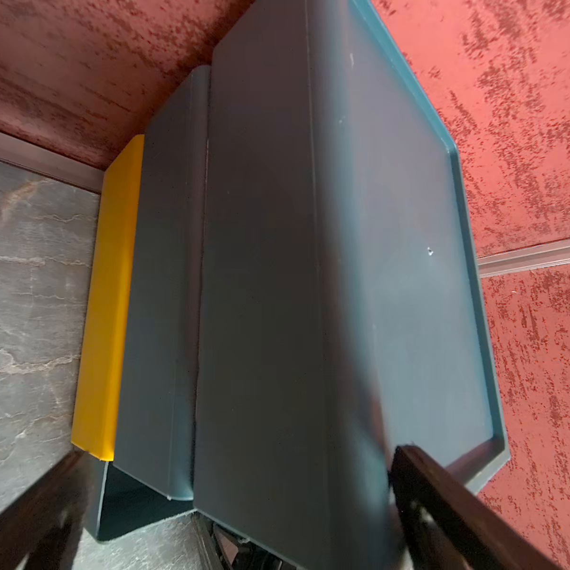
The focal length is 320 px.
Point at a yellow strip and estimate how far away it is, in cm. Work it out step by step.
Pixel: (111, 268)
Edge pixels: (91, 454), (121, 152)
Size in the image = √((121 − 91)² + (454 − 152)²) = 303 px
Actual size ≈ 19.6 cm
Distance from the camera = focal length × actual size ÷ size in the image = 320 × 19.6 ÷ 303 = 20.7 cm
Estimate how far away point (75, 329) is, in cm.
24.7
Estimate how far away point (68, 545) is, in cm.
8.4
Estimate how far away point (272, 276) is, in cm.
11.0
